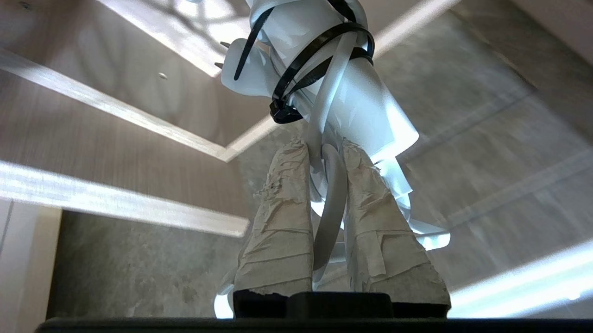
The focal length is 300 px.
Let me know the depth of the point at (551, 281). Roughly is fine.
Relative to the camera, the point at (551, 281) sits at a depth of 10 inches.
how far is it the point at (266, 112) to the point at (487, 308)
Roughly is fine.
Between the point at (266, 112) and the point at (487, 308), the distance is 12 inches.
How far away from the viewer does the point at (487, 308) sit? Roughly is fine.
In this image, the depth of the point at (487, 308) is roughly 11 inches.
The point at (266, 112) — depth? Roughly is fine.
Seen from the camera, the point at (266, 112) lies at a depth of 13 inches.
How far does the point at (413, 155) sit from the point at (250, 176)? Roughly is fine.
The point at (250, 176) and the point at (413, 155) are 9 inches apart.
